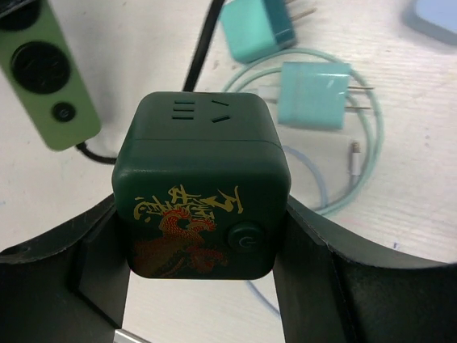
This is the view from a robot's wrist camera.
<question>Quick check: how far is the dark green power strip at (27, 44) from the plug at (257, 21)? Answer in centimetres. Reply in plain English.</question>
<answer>The dark green power strip at (27, 44) and the plug at (257, 21) sit about 15.0 cm from each other.</answer>
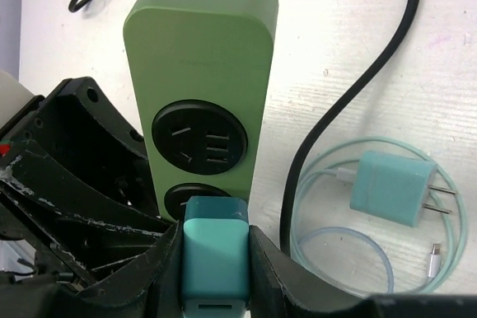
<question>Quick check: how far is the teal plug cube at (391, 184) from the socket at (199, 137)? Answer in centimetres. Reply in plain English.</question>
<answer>The teal plug cube at (391, 184) and the socket at (199, 137) sit about 14.5 cm from each other.</answer>
